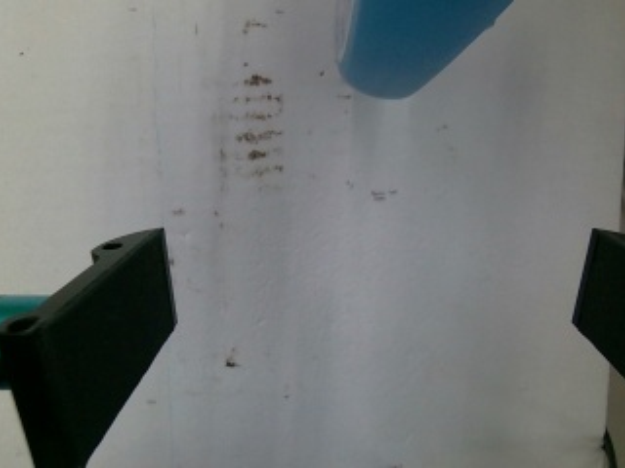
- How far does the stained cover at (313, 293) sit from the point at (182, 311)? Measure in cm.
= 8.4
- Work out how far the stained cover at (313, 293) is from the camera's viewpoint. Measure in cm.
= 27.4
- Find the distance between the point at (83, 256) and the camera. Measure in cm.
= 27.3
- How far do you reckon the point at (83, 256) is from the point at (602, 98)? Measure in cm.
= 34.7
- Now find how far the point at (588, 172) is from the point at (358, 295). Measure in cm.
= 17.1
